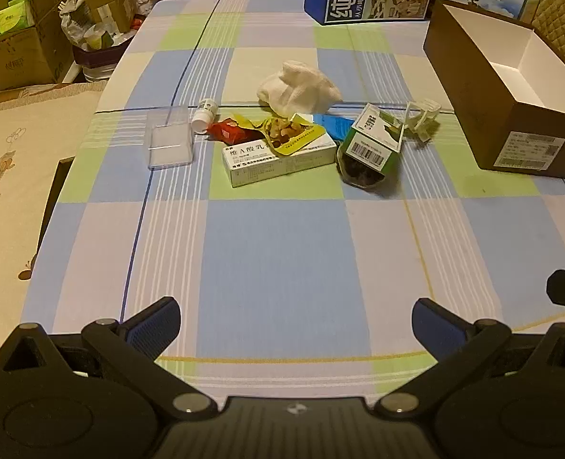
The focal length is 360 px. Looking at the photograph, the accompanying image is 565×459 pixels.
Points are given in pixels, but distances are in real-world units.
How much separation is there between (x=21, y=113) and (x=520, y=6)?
1419 mm

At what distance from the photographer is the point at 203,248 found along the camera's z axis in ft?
1.134

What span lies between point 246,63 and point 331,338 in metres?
0.451

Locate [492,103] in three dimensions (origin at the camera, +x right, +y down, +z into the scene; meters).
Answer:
(0.268, -0.160, 0.378)

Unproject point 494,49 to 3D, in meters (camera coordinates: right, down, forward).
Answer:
(0.443, -0.375, 0.579)

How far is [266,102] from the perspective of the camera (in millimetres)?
461

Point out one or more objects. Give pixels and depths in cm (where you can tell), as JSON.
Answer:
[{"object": "white cloth", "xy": [300, 87], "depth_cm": 42.9}, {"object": "table", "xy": [285, 246], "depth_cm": 34.9}, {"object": "clear case", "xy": [169, 141]}, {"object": "snack packet", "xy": [292, 131], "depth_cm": 39.9}]

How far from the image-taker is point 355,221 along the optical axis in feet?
1.213

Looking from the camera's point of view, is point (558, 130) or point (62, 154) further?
point (62, 154)

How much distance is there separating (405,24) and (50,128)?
990mm

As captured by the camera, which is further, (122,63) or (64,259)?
(122,63)

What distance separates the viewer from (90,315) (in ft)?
0.974

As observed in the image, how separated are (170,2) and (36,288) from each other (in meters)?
0.715

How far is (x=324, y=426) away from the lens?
0.181ft

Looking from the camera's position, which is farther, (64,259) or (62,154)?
(62,154)

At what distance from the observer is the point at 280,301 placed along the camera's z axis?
1.038 ft

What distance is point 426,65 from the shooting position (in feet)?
1.872

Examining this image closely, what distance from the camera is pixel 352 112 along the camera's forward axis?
1.569 feet
